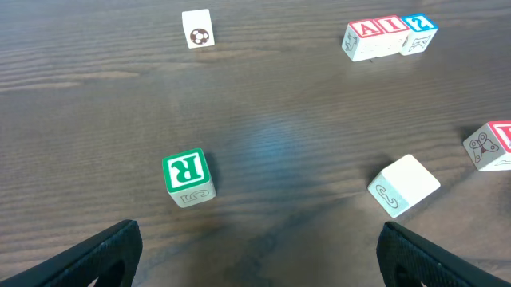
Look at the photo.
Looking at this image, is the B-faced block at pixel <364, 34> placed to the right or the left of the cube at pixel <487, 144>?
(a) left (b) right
a
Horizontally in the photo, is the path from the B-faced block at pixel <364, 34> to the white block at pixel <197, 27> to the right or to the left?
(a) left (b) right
a
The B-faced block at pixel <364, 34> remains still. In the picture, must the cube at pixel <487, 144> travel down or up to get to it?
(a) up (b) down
a
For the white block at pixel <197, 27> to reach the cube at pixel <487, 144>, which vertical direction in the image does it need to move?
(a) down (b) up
a
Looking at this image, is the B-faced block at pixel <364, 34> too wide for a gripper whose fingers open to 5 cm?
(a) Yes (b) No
b
